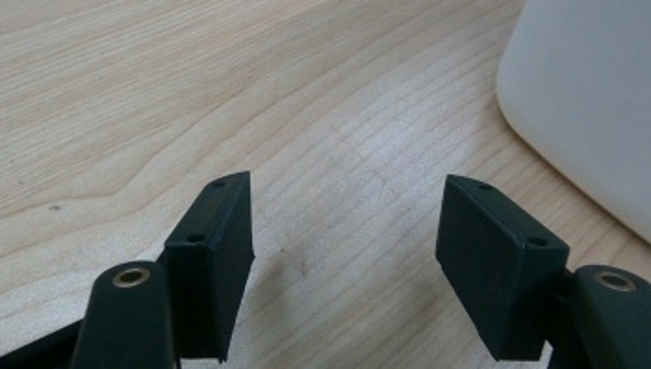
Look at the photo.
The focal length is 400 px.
Could you figure out which of pixel (89, 206) and pixel (568, 295) is farther away? Pixel (89, 206)
Could you figure out which of pixel (145, 114) and pixel (54, 305) is farther away? Pixel (145, 114)
Could you figure out which of pixel (611, 75) and pixel (206, 318) is farther away? Pixel (611, 75)
What's the distance from my viewpoint to pixel (216, 249)? 0.069 metres
